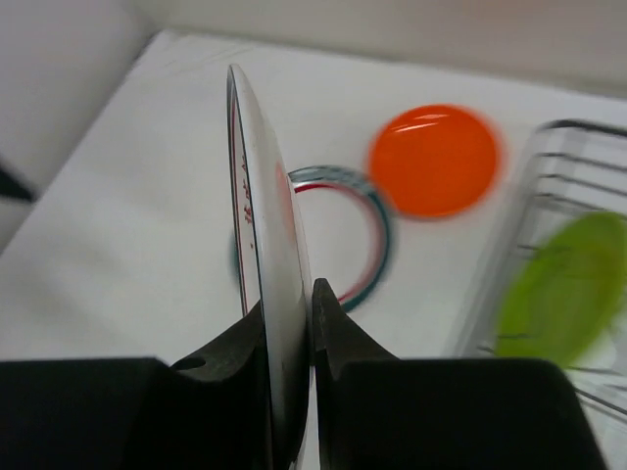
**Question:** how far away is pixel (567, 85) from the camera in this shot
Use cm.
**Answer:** 45.2 centimeters.

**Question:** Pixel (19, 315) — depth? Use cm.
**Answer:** 56.1 centimeters.

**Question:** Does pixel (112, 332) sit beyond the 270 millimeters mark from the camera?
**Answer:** Yes.

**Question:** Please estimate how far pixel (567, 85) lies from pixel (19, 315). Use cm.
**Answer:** 79.7 centimeters.

